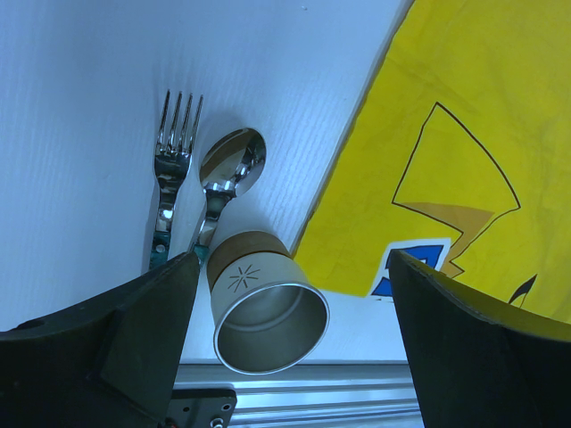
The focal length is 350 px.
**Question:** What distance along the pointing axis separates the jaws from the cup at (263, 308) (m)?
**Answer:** 0.044 m.

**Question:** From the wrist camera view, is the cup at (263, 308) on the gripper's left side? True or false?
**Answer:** True.

